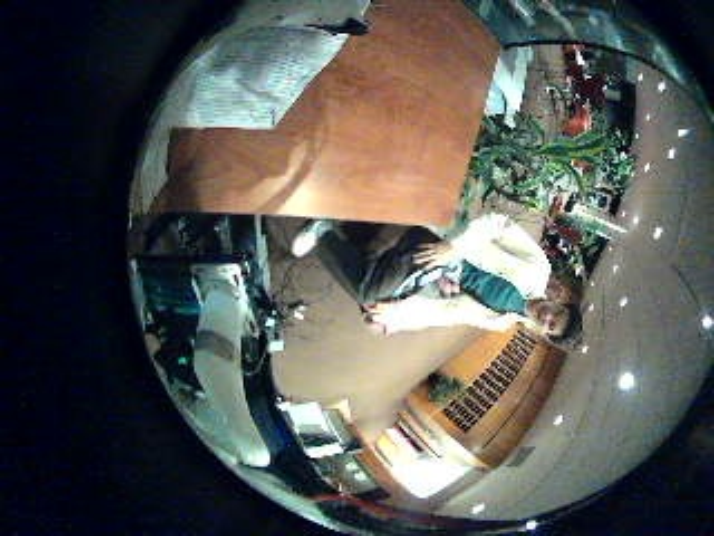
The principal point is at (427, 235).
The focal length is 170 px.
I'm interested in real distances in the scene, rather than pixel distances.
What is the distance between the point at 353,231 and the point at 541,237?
524.3 cm

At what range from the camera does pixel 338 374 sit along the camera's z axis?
4.658 feet

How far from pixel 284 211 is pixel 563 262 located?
21.785 ft

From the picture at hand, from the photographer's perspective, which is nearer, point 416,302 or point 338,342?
point 416,302

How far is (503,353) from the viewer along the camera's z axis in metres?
3.988

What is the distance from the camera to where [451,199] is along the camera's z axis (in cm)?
41.8

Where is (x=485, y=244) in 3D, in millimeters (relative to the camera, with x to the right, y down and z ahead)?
(258, 39, 741)

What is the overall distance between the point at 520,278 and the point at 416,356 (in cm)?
258.8

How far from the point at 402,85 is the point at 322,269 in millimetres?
1130

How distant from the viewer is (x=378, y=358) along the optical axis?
5.854ft

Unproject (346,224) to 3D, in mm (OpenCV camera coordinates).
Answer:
(-519, -73, 997)

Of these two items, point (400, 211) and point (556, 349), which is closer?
point (400, 211)

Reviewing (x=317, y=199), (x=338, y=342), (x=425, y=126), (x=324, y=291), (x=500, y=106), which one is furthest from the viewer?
(x=338, y=342)

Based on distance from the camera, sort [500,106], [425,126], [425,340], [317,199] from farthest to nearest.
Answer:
[425,340]
[500,106]
[425,126]
[317,199]

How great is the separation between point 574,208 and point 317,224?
468.3cm

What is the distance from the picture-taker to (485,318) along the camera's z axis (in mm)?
755

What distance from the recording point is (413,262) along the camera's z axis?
67.5cm

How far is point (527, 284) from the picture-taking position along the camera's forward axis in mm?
674

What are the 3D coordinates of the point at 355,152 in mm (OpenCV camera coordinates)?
(-115, -131, 235)

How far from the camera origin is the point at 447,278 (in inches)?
29.53

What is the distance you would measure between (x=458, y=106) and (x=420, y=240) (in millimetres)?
525

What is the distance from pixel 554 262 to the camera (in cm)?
496.4

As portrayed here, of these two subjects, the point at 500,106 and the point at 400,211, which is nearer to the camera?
the point at 400,211
